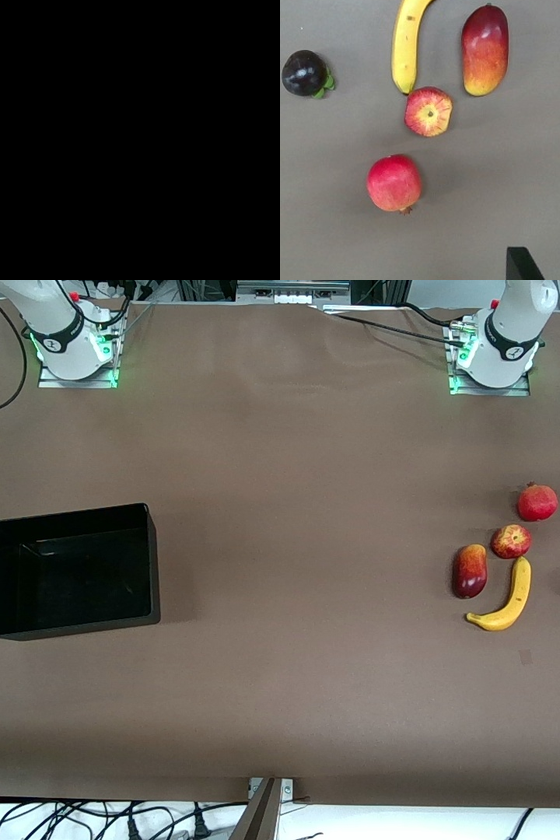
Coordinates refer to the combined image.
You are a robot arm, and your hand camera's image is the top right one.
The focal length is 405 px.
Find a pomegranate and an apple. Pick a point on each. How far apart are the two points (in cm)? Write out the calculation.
Pomegranate: at (394, 183), depth ≈ 55.2 cm
Apple: at (429, 112), depth ≈ 53.3 cm
Difference in the image plane ≈ 10.9 cm
Depth difference = 55.2 - 53.3 = 1.9 cm
Straight-line distance = √(difference in the image plane² + depth difference²) = √(10.9² + 1.9²) = 11.1 cm
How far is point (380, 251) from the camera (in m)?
0.638
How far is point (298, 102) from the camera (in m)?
0.591
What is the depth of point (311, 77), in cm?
53.6
